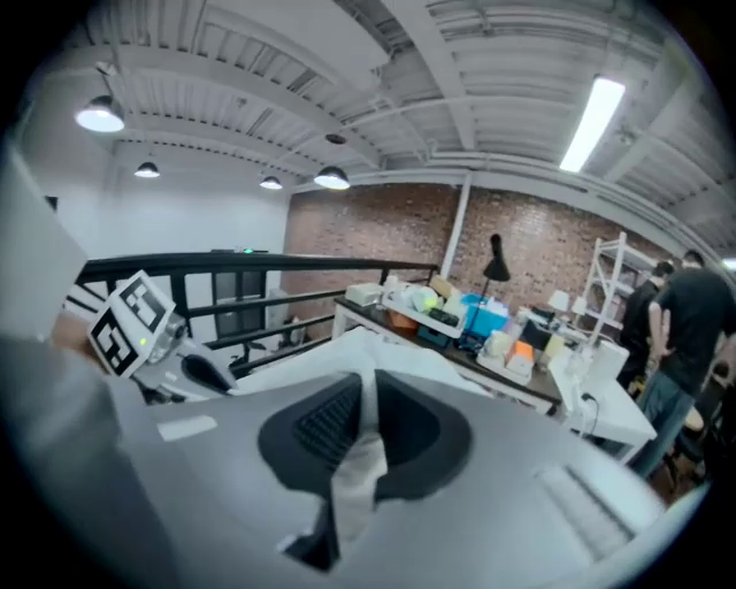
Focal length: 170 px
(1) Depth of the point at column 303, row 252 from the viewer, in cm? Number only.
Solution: 510.3
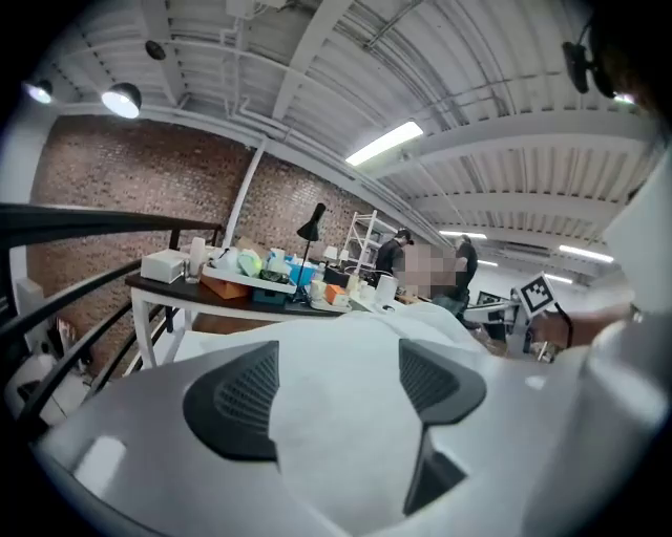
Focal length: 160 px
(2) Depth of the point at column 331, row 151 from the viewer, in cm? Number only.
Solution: 224.8
